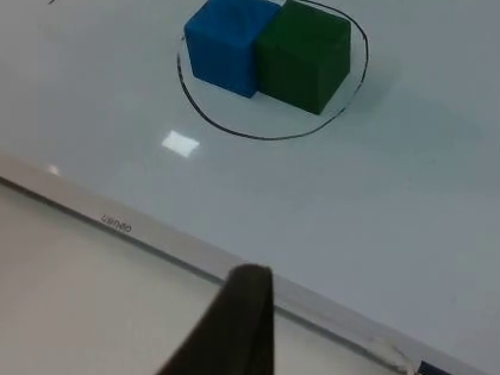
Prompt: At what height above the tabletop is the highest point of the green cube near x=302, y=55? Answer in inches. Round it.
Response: Its top is 2 inches up.

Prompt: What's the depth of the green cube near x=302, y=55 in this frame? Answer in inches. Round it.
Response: About 18 inches.

